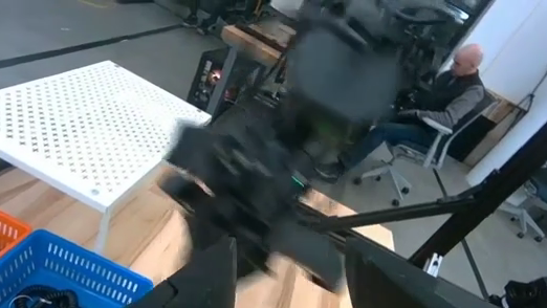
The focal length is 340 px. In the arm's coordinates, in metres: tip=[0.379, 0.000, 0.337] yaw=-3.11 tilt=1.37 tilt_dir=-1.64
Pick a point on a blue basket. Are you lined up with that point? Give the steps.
Blue basket: at (46, 261)
Spot straight below the gripper: below the image
Offset right in the image ≈ -0.164 m
Offset up in the image ≈ 0.221 m
Image right, in the arm's axes = (cos(yaw), sin(yaw)) = (cos(-3.11), sin(-3.11)) = (-1.000, -0.032)
Image up, in the arm's axes = (-sin(yaw), cos(yaw)) = (0.032, -1.000)
Move = offset right * image right + offset up * image up = -0.164 * (-1.000, -0.032) + 0.221 * (0.032, -1.000) = (0.171, -0.216) m
New position = tip + move = (0.379, 0.000) + (0.171, -0.216) = (0.550, -0.216) m
Length of the move = sqrt(0.171^2 + (-0.216)^2) = 0.275 m
Lined up (within 0.02 m)? 0.275 >= 0.02, so no
